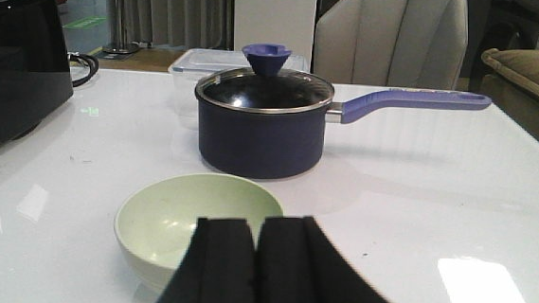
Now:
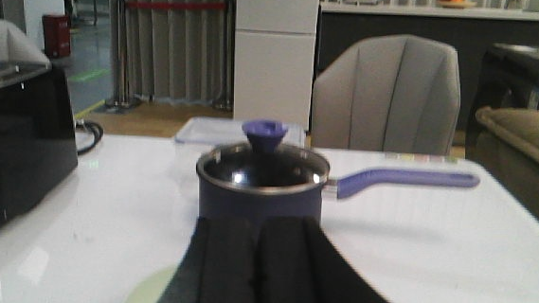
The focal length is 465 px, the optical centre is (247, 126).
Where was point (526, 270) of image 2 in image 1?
[532, 191]
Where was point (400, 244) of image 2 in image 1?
[403, 168]
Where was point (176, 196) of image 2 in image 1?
[175, 124]
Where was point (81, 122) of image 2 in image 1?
[76, 55]
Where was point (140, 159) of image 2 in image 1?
[138, 91]
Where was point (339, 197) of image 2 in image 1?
[343, 122]
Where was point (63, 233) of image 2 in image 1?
[60, 156]
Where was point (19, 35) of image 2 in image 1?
out of view
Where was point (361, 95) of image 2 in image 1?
[365, 35]
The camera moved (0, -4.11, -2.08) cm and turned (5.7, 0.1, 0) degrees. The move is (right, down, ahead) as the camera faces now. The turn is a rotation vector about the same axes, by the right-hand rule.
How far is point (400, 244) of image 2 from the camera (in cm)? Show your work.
Same point in image 1: (403, 168)
Lens distortion: small
With the camera's turn undone = (403, 168) rotated by (-5.7, -0.1, 0) degrees = (404, 215)
Parallax in y = 215 − 244 = -29 px
Pixels from centre = 215 − 126 = 89 px
Depth = (focal length × move down − pixels from centre × move ahead) / parallax = (465 × (-4.11) − 89 × (-2.08)) / (-29) = (-1911.15 − (-185.12)) / (-29) = -1726.03 / (-29) = 59.5 cm
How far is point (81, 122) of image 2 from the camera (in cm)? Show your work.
Same point in image 1: (76, 55)
Lens distortion: small
With the camera's turn undone = (76, 55) rotated by (-5.7, -0.1, 0) degrees = (77, 102)
Parallax in y = 102 − 122 = -20 px
Pixels from centre = 102 − 126 = -24 px
Depth = (focal length × move down − pixels from centre × move ahead) / parallax = (465 × (-4.11) − (-24) × (-2.08)) / (-20) = (-1911.15 − 49.92) / (-20) = -1961.07 / (-20) = 98.1 cm
